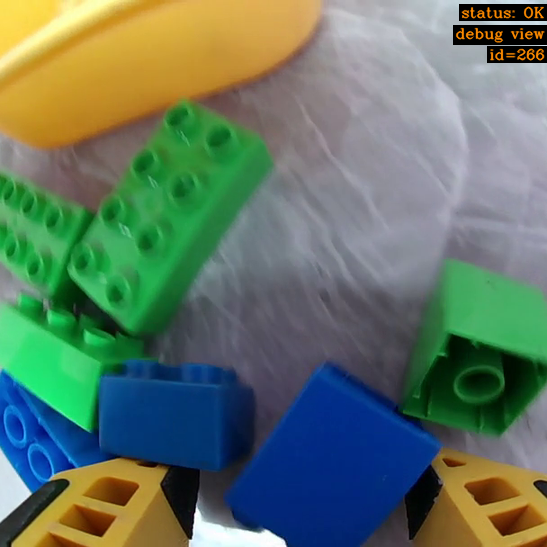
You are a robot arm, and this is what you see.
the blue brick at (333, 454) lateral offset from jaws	Right: 5 millimetres.
